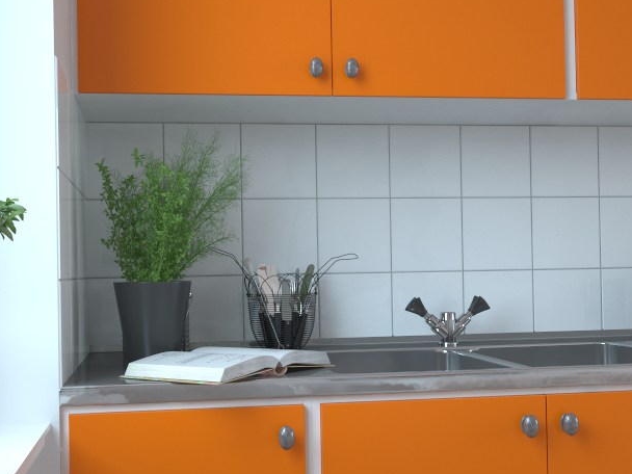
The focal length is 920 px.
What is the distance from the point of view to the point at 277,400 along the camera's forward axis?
1586 mm

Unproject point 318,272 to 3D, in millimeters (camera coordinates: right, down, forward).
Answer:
(6, 89, 2279)

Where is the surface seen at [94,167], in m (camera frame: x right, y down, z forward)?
(-0.53, -0.16, 2.19)

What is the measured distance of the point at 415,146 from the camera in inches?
91.8

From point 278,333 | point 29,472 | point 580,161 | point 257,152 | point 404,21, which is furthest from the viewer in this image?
point 580,161

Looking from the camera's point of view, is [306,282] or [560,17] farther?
[306,282]

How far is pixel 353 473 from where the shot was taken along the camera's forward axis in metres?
1.59

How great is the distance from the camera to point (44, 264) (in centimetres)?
152

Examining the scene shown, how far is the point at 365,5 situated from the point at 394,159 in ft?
1.58

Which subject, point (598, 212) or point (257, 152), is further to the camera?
point (598, 212)

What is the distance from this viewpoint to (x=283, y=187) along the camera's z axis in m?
2.27

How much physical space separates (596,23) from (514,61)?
0.21 metres

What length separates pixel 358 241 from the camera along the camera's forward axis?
90.5 inches

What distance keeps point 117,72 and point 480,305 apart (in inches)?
39.4

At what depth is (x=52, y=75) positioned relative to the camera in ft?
5.03

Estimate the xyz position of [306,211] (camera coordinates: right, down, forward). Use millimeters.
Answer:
(-25, -63, 2278)

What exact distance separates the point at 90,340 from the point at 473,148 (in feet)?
3.49

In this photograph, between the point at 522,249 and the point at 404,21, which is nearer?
the point at 404,21

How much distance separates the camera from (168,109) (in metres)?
2.06

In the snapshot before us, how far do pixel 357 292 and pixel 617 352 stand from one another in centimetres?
63

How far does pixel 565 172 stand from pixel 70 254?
4.33ft

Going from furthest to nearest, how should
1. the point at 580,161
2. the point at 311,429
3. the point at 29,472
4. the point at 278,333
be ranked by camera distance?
1. the point at 580,161
2. the point at 278,333
3. the point at 311,429
4. the point at 29,472

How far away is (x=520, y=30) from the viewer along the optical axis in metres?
2.01
